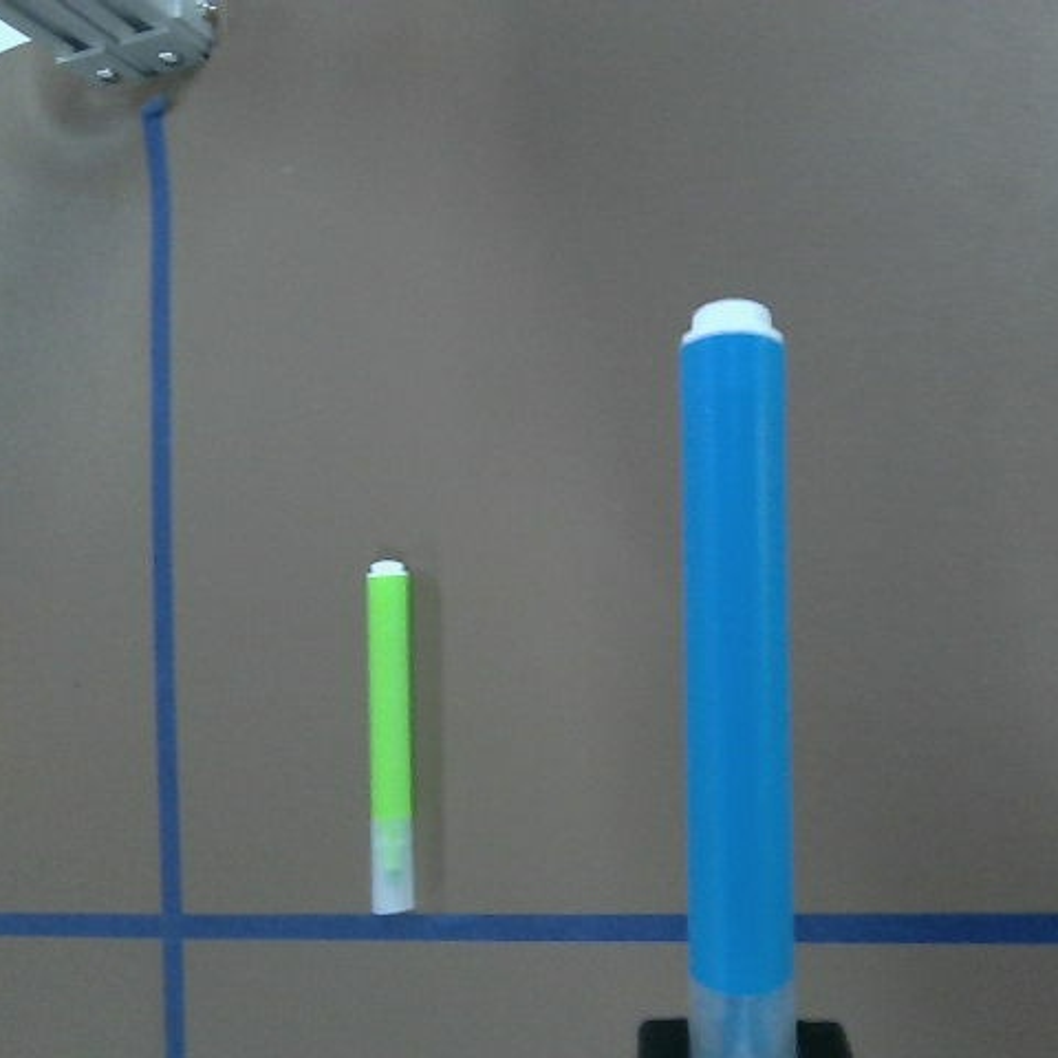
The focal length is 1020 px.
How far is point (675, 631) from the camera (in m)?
0.374
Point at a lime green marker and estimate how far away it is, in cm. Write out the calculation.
Position in the image: (391, 585)
Edge pixels: (388, 560), (393, 911)
Size in pixels = √((393 - 388)² + (911 - 560)²) = 351 px
Actual size ≈ 13.3 cm
Distance from the camera = focal length · actual size / size in pixels = 1020 · 13.3 / 351 = 38.6 cm
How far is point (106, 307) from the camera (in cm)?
46.1
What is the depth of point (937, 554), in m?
0.350
